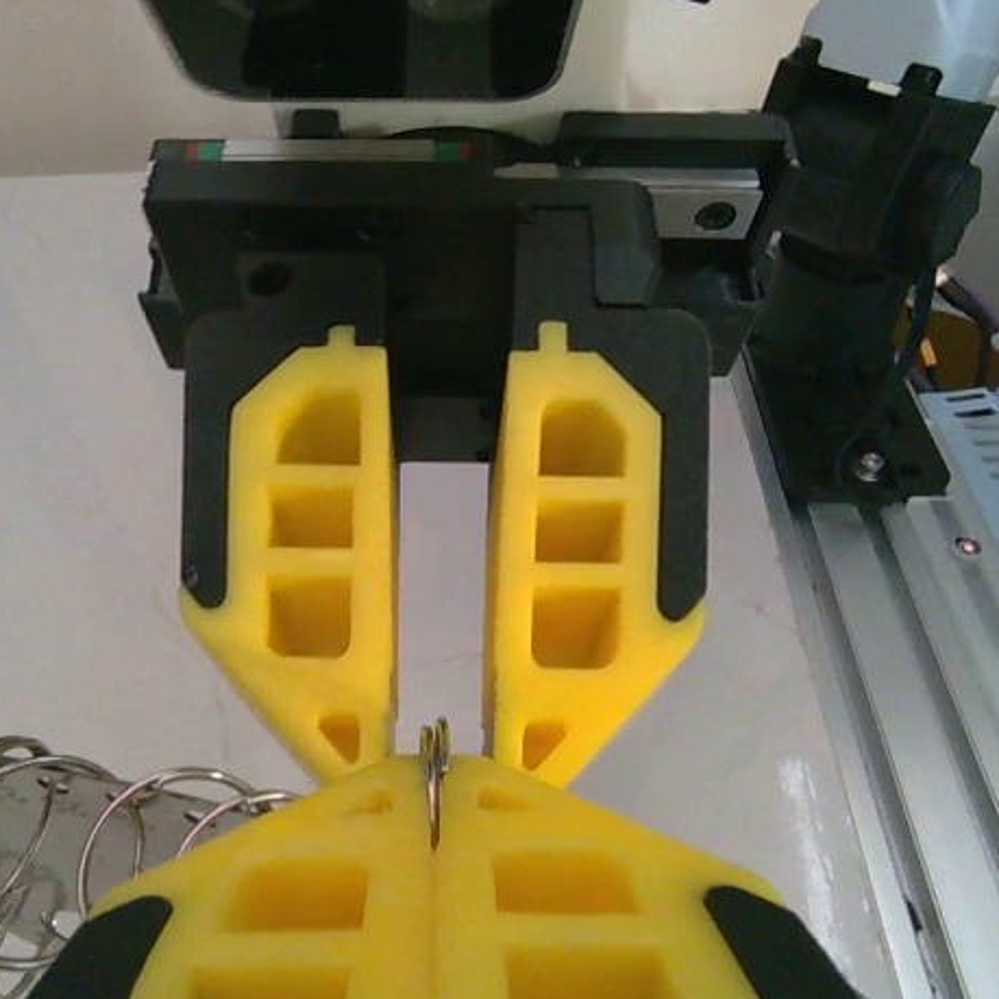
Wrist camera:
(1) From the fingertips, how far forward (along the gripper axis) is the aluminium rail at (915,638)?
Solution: About 20.3 cm.
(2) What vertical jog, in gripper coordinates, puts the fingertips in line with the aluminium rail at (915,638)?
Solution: 12.5 cm down.
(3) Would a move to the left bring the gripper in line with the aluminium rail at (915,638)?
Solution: Nope.
